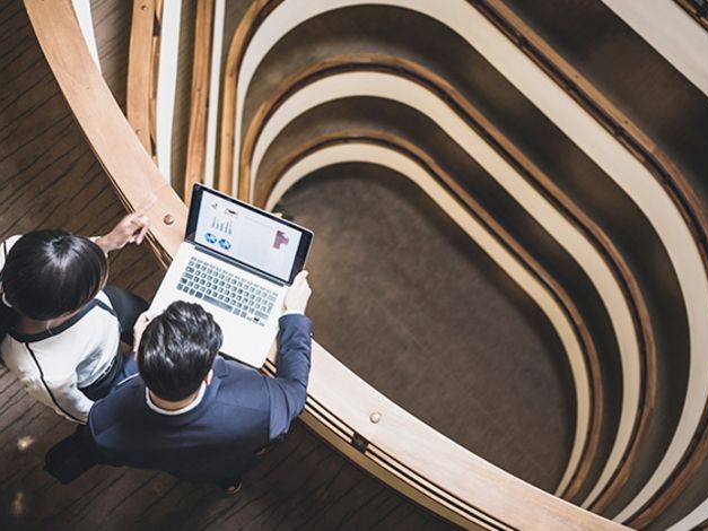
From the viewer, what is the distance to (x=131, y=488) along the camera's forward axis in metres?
2.87

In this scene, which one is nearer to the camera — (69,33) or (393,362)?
(69,33)

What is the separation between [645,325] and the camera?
606cm

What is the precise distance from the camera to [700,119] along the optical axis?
5387mm

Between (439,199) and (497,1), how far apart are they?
2.51m

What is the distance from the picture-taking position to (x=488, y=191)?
730 cm

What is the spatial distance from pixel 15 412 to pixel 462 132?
5131 millimetres

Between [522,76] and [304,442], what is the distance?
4250 mm

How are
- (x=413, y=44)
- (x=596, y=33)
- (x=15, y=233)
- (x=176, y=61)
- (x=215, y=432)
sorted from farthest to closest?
1. (x=413, y=44)
2. (x=596, y=33)
3. (x=176, y=61)
4. (x=15, y=233)
5. (x=215, y=432)

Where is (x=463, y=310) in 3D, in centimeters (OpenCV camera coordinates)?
(118, 48, 736)

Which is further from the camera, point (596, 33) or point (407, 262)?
point (407, 262)

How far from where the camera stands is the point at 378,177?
25.6 ft

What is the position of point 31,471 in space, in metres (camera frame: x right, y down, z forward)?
(-1.35, 0.86, 2.83)

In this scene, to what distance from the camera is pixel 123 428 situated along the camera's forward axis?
209 cm

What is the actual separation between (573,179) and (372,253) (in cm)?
221

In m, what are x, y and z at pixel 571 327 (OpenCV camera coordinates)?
(2.27, 0.64, 7.10)

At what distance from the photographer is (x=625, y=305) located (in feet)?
20.7

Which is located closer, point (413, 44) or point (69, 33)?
point (69, 33)

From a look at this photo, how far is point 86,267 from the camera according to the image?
197cm

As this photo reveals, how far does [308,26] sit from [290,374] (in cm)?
468

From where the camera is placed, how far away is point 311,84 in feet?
20.9

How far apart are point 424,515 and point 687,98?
413 centimetres

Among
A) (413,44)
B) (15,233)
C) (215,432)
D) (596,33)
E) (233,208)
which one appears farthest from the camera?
(413,44)
